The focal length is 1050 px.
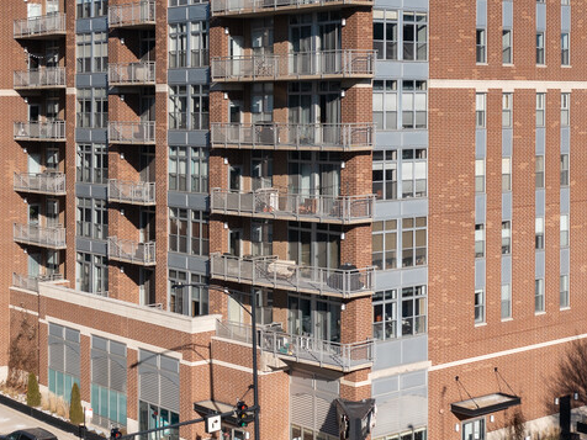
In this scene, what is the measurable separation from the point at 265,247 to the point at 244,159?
162 inches

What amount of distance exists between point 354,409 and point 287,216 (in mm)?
8340

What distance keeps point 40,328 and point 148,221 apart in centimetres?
879

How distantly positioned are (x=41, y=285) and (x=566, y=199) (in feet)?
89.3

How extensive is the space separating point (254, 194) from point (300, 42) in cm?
689

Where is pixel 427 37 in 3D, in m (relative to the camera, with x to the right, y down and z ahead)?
(5.67, -7.76, 44.78)

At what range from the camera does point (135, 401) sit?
5011 centimetres

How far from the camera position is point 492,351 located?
48.9 meters

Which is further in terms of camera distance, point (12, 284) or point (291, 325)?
point (12, 284)

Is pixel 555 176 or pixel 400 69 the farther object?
pixel 555 176

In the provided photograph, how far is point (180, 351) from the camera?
1856 inches

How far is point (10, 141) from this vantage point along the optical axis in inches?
2400

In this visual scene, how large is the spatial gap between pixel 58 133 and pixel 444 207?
76.4 ft

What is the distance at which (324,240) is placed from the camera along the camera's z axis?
147ft

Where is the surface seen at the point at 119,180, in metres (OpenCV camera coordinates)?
(-8.98, -2.02, 53.70)

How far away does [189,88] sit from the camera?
49.5m

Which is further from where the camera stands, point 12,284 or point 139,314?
point 12,284

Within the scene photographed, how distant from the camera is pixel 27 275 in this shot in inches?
2426

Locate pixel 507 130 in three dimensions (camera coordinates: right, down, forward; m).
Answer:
(9.81, -4.17, 49.08)

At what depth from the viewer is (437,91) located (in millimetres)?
45481

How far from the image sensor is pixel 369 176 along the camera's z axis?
43.3 meters
